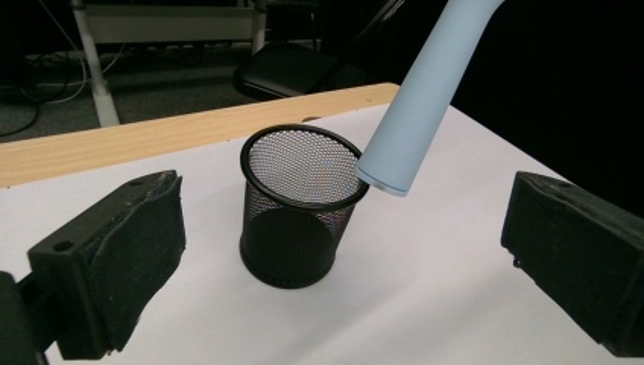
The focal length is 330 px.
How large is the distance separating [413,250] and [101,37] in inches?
62.12

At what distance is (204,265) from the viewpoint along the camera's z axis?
10.34 inches

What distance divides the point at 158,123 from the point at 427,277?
1.198 feet

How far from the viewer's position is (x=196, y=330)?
0.738 feet

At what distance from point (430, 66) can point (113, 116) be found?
1.525m

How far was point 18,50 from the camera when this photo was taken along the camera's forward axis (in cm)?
114.1

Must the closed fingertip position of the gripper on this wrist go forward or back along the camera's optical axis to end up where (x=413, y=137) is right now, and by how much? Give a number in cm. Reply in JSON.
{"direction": "forward", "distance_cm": 4.4}

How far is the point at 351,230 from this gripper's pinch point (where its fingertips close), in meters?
0.213

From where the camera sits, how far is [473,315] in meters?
0.275

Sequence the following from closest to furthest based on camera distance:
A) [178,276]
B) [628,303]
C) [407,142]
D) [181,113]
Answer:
[628,303] → [407,142] → [178,276] → [181,113]

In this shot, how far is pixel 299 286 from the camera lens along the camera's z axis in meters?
0.261

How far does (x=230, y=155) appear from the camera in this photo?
1.205 feet

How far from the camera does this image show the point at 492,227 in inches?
14.27

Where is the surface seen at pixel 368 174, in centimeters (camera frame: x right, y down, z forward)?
(2.3, -0.4, 16.6)

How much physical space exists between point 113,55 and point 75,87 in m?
0.330

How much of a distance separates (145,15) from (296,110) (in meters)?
1.264

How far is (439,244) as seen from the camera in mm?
328

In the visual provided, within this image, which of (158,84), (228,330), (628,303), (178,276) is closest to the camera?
(628,303)

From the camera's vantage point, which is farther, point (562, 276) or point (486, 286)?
point (486, 286)

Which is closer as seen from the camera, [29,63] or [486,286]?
[486,286]

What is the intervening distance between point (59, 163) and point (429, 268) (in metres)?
0.385

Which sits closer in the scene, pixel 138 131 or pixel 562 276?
pixel 562 276

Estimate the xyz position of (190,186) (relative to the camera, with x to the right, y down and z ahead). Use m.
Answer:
(-0.129, 0.004, 0.323)

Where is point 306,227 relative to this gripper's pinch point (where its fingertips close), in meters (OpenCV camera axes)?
(-0.020, 0.027, 0.103)

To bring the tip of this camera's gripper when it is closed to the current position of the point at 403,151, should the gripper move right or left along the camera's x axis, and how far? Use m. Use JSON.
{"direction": "right", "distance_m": 0.029}

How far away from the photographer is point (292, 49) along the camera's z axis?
120.3cm

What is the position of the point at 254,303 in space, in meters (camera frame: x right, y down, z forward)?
(-0.051, 0.091, 0.247)
